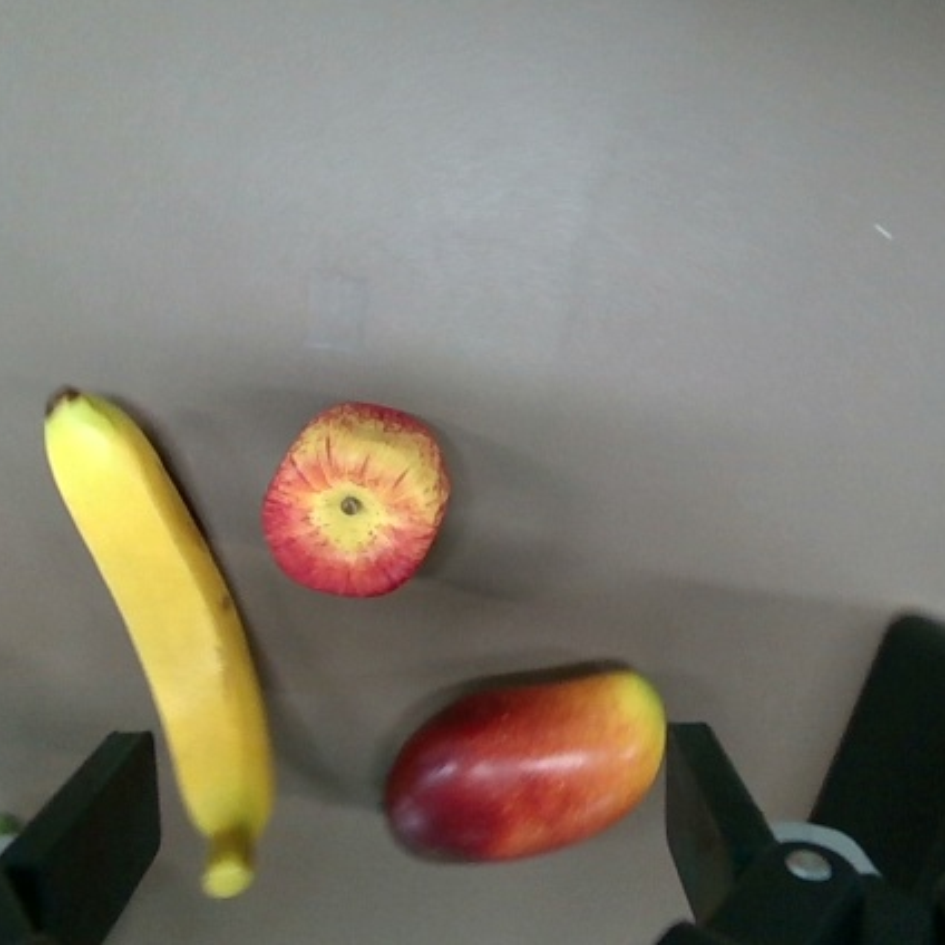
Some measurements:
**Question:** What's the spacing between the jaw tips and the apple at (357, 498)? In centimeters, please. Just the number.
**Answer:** 15.4

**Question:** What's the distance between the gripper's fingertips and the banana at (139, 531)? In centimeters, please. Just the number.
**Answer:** 21.0

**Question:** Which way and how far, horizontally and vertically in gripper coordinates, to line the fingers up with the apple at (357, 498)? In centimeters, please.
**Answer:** left 3.1 and up 2.1

